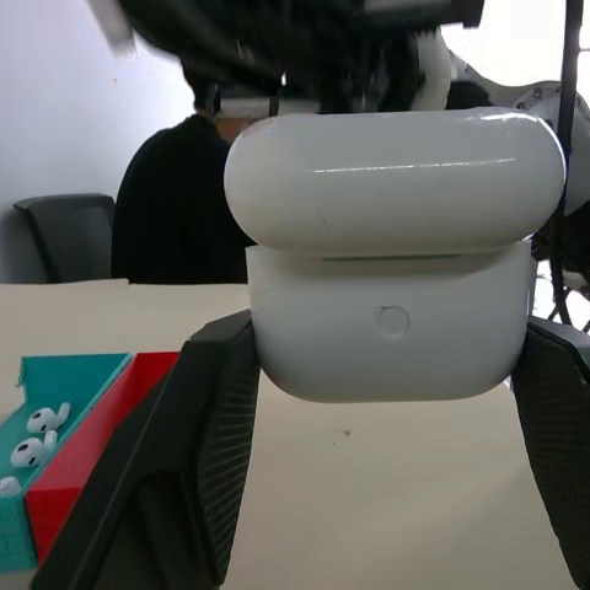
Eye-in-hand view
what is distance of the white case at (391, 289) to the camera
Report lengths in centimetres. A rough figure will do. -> 8
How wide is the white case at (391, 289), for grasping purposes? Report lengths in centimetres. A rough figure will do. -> 5
